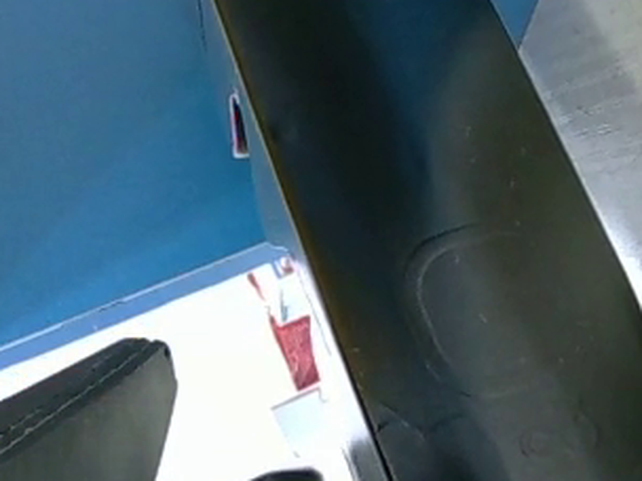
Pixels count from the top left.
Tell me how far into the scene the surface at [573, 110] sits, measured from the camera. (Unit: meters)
0.153 m

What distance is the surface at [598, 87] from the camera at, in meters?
0.142 m

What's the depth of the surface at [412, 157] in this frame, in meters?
0.116 m

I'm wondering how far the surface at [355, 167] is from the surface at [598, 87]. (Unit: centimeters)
5.4 cm

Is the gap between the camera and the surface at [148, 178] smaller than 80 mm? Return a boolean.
false

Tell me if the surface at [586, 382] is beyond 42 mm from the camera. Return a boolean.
true

